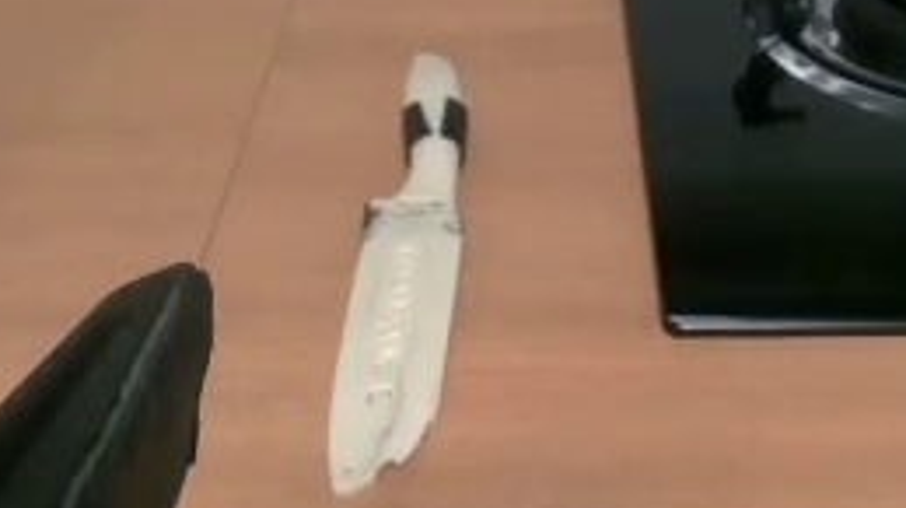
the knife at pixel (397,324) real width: 3.7 cm
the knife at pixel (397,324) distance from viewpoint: 41.6 cm
